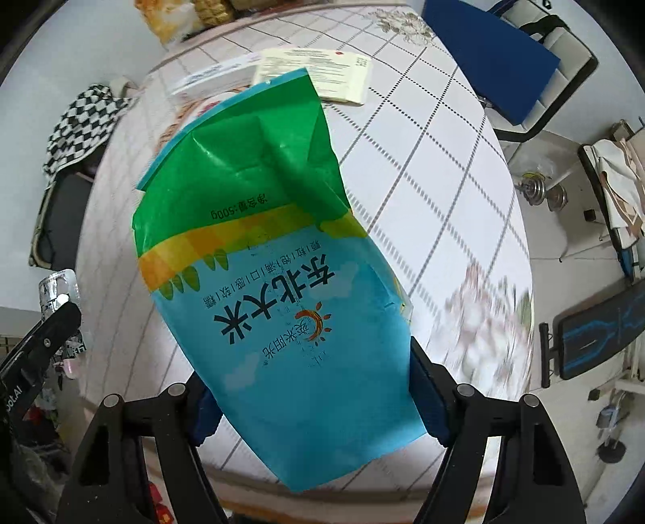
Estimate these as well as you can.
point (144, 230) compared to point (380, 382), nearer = Point (144, 230)
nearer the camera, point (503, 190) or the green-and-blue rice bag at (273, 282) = The green-and-blue rice bag at (273, 282)
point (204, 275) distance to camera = 0.069 m
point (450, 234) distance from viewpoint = 0.177 m
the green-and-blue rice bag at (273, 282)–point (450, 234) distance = 0.159 m
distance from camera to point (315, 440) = 0.083 m
